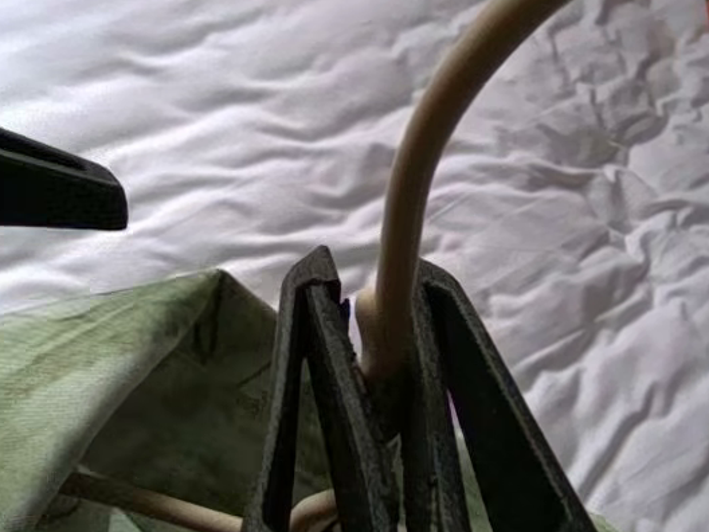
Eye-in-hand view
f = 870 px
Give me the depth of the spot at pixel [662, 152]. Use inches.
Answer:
~29.6 inches
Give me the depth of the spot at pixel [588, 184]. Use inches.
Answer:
~28.3 inches
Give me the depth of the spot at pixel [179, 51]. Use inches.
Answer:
~27.8 inches
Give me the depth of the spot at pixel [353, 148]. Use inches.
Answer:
~27.3 inches
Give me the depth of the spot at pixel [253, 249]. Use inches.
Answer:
~24.9 inches
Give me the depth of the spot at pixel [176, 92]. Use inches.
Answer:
~27.0 inches
